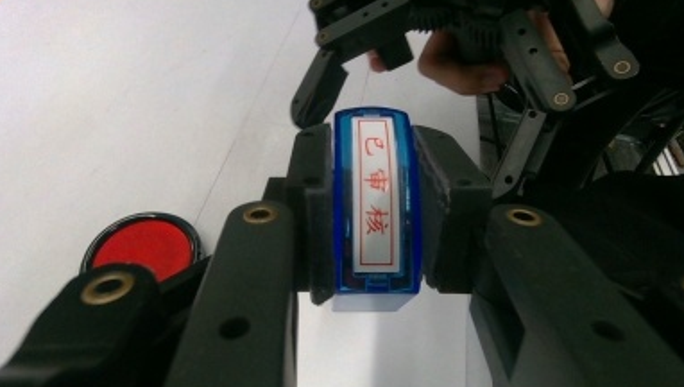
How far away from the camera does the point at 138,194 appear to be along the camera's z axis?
10.79 inches

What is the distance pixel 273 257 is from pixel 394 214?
44 mm

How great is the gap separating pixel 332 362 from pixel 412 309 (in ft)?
0.19

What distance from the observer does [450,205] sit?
8.5cm

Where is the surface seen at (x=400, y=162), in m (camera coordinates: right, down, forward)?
(0.016, -0.009, 0.107)

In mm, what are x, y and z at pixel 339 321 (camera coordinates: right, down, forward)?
(-2, 77, 232)

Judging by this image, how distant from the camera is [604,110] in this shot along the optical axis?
1.132 ft

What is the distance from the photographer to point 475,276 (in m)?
0.09

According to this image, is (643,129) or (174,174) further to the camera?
(643,129)

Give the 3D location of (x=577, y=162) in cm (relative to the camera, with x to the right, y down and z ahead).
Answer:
(24.9, -3.3, 40.7)

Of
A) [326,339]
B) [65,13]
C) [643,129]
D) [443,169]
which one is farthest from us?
[643,129]

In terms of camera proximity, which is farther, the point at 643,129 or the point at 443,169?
the point at 643,129

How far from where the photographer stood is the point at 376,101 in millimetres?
356

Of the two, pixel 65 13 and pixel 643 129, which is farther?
pixel 643 129

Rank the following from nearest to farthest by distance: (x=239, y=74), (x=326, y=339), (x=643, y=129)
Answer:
(x=326, y=339), (x=239, y=74), (x=643, y=129)

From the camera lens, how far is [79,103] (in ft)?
1.06

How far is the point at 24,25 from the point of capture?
381mm

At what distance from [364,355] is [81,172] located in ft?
0.78

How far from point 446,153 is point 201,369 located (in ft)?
0.25

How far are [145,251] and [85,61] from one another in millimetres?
230

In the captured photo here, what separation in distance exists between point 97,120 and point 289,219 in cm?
30.5

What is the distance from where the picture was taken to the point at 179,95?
33.9 centimetres

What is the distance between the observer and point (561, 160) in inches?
16.19
